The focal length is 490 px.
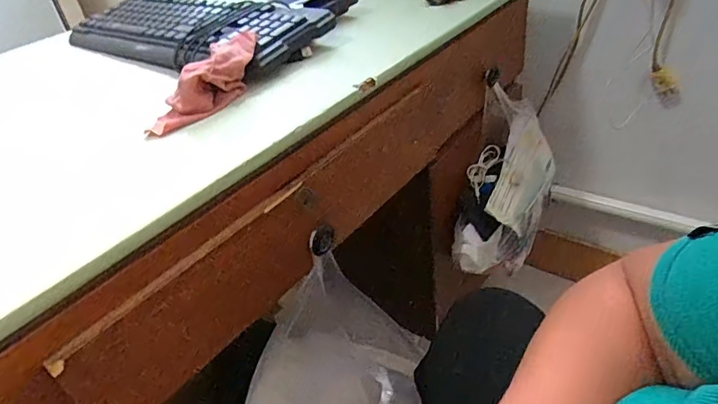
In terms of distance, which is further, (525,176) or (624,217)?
(624,217)

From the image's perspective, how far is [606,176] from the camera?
101.4cm

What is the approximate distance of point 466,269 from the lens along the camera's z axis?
78.7cm

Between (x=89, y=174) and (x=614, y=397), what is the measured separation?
469 millimetres

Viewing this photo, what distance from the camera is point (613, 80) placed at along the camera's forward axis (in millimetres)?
935

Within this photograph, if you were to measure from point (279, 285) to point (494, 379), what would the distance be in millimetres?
342

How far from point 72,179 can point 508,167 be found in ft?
2.08

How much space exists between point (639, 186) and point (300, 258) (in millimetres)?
782

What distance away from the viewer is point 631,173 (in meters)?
1.00

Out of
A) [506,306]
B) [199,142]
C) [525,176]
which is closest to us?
[199,142]

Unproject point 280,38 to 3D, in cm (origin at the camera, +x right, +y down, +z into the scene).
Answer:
(-9.3, -19.3, 58.3)

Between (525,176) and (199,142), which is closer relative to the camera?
(199,142)

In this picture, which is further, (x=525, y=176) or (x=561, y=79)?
(x=561, y=79)

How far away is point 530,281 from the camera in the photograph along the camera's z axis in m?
1.29

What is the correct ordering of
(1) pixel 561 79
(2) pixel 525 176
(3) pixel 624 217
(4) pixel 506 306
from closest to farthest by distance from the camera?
(4) pixel 506 306
(2) pixel 525 176
(1) pixel 561 79
(3) pixel 624 217

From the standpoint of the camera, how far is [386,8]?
0.86 meters

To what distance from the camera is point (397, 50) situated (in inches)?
37.45

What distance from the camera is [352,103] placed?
0.53m

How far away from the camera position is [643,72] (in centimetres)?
92.2

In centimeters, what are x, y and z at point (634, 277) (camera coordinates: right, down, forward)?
(20.2, 5.6, 36.0)

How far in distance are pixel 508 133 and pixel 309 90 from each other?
372 millimetres

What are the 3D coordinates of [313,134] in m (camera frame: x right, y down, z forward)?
(-0.047, -0.069, 0.511)

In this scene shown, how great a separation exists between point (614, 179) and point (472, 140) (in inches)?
15.58
